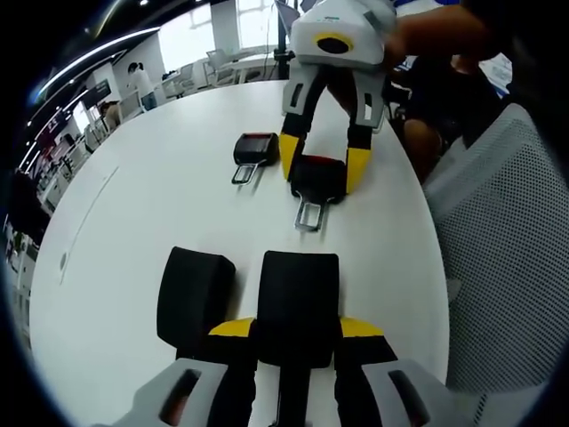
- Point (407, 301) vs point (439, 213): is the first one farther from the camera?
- No.
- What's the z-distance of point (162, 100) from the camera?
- 2547 millimeters.
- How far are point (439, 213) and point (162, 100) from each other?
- 4510 millimeters.
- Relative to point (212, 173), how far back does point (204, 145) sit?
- 37 millimeters.
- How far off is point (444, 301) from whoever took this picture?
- 124 millimeters.
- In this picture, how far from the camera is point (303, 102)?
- 154 millimeters.
